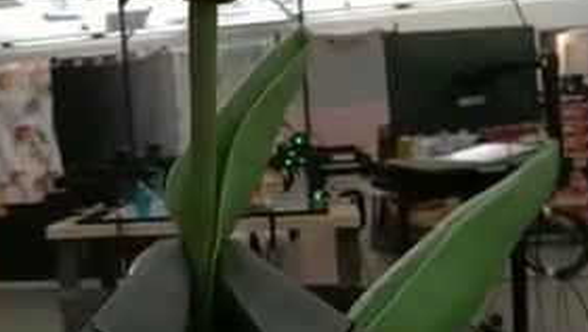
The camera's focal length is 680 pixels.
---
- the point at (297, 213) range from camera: 2.7m.
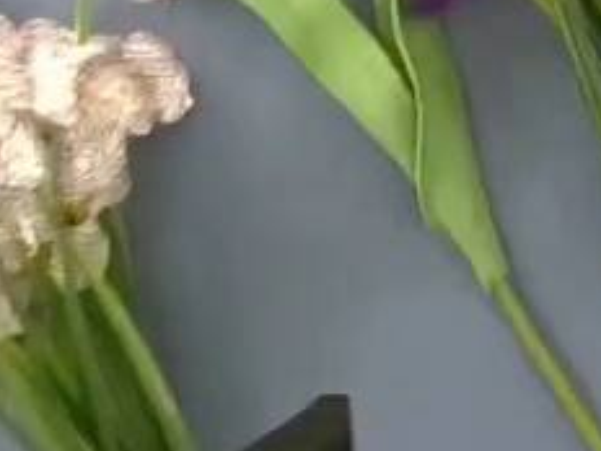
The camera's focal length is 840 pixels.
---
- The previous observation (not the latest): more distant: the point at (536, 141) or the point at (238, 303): The point at (536, 141).
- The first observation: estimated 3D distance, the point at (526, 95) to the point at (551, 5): 2.9m.
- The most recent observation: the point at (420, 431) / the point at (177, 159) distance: 0.1m.
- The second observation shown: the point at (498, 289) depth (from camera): 0.2m.
